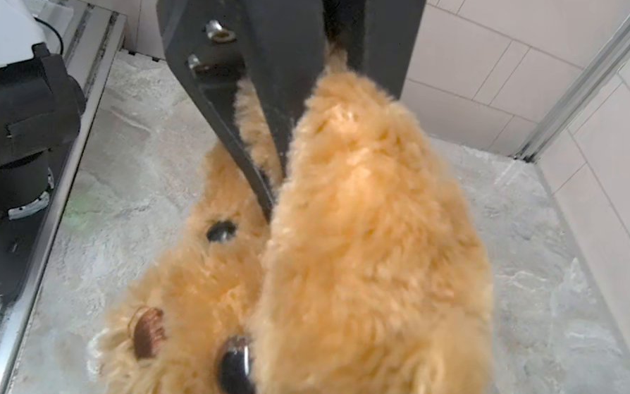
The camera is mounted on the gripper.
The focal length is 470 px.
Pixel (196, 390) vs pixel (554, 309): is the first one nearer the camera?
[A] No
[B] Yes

B

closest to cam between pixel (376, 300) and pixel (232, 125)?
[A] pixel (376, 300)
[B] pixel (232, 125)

A

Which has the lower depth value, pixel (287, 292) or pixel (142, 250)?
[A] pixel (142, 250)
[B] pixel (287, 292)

B

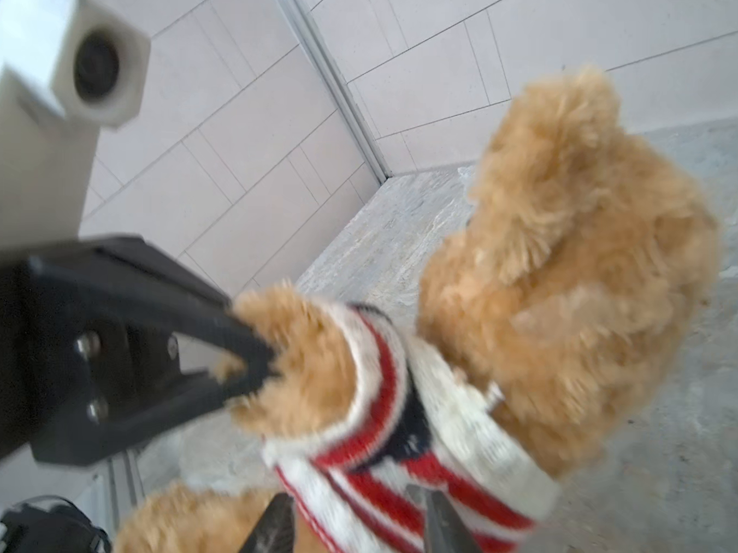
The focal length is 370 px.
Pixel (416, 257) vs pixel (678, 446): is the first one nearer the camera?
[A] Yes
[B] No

B

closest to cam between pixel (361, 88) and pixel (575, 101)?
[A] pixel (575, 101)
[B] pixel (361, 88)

A

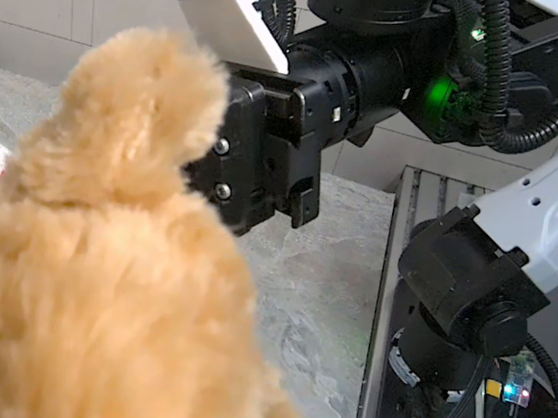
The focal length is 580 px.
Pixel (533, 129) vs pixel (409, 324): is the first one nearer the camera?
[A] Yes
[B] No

A

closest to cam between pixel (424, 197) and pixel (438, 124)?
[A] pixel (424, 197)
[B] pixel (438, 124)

B

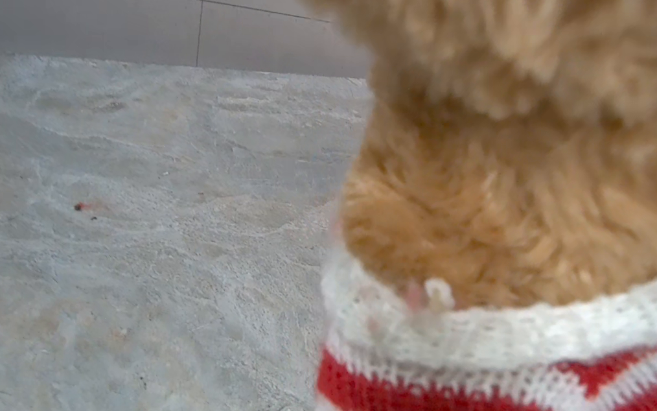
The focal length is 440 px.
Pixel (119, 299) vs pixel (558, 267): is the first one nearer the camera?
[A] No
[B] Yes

A

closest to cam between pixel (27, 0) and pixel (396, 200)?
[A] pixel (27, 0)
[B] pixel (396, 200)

B

